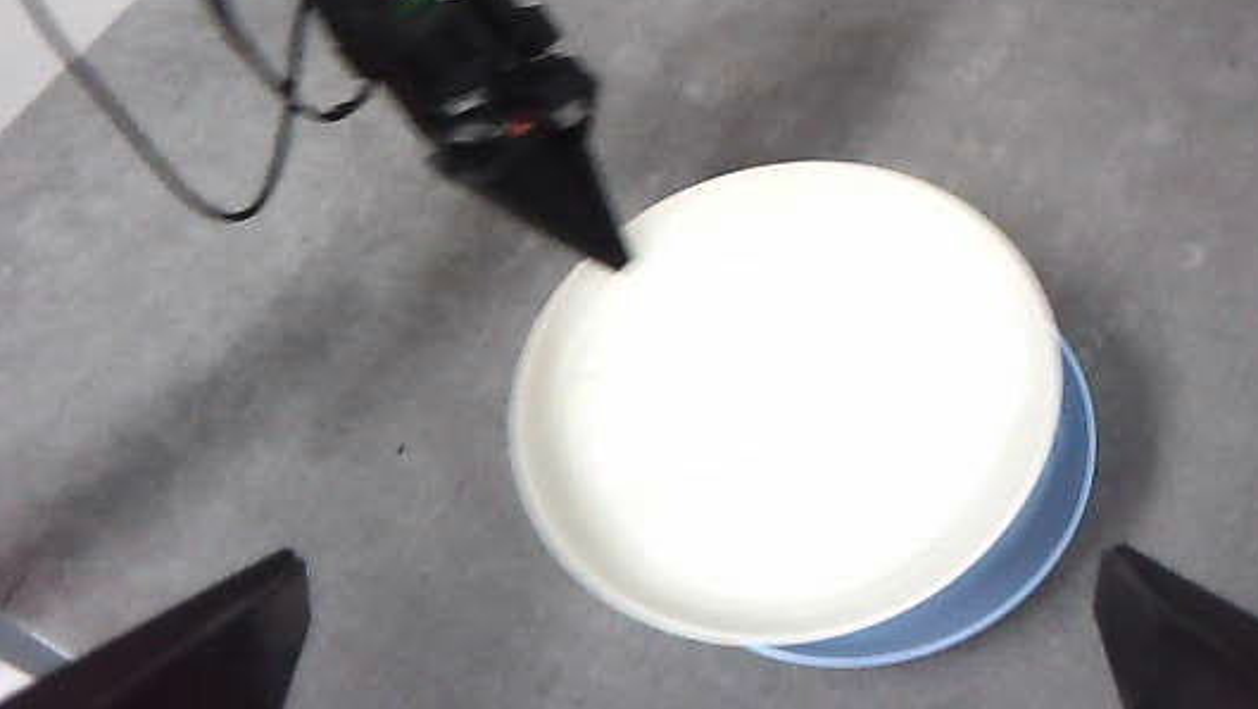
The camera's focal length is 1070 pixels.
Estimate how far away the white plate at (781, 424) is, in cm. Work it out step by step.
Physical size ~ 19.2 cm
Edge pixels: (514, 472), (1054, 337)
Size in pixels = sqrt((1054 - 514)**2 + (472 - 337)**2) = 557 px
Distance = focal length * physical size / size in pixels = 1070 * 19.2 / 557 = 36.9 cm
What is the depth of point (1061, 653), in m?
0.400
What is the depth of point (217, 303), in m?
0.620
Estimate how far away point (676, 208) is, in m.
0.425
